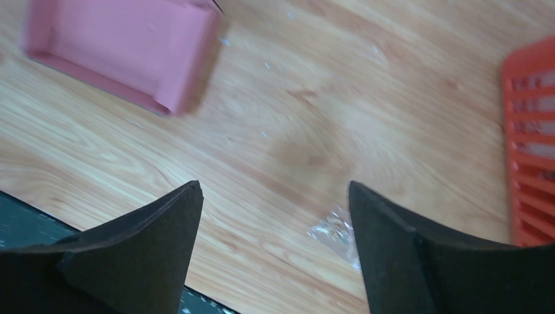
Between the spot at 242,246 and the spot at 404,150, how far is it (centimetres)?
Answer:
The distance separating the spot at 404,150 and the spot at 242,246 is roughly 15.8 centimetres.
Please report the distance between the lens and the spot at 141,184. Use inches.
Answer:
The spot at 141,184 sits 9.7 inches from the camera.
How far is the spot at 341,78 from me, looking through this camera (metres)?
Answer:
The depth of the spot at 341,78 is 0.216 metres.
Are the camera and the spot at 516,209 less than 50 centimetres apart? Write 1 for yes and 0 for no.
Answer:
1
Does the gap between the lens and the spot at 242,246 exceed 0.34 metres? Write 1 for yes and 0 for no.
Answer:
0
